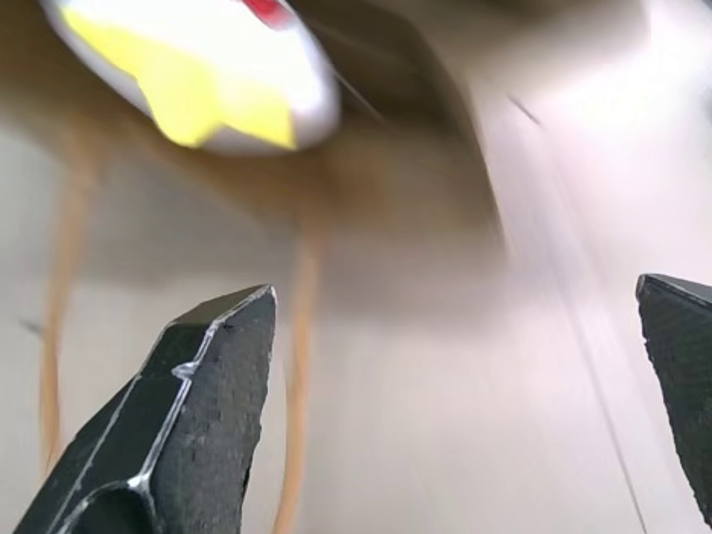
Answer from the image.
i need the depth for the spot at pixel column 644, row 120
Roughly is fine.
0.36 meters
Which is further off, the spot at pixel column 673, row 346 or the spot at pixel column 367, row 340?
the spot at pixel column 367, row 340
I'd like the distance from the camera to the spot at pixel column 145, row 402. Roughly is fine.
0.07 meters
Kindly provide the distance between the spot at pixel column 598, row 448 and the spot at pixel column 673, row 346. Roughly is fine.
0.17 meters
